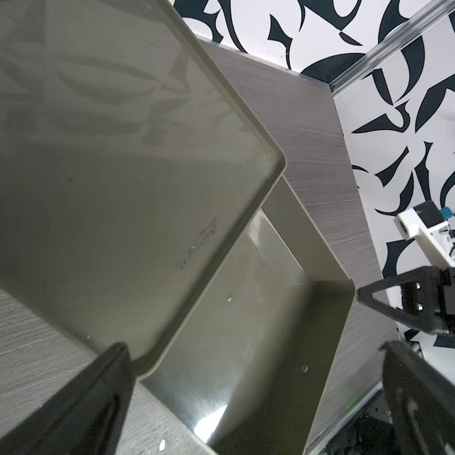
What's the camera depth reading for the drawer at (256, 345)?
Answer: around 261 mm
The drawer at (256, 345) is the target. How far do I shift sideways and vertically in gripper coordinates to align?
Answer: right 3 mm, down 143 mm
